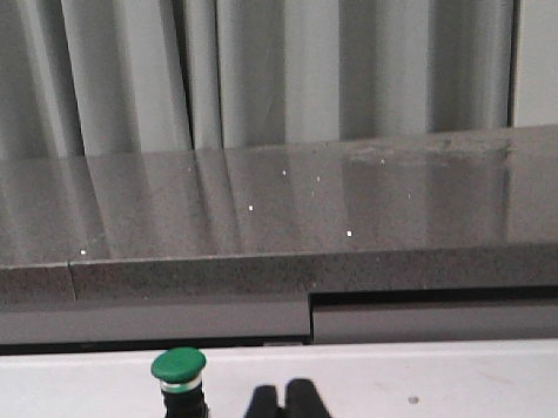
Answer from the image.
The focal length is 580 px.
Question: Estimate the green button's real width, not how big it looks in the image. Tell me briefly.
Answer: Somewhere near 3.6 cm.

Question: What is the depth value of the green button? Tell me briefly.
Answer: Looks like 39.8 cm.

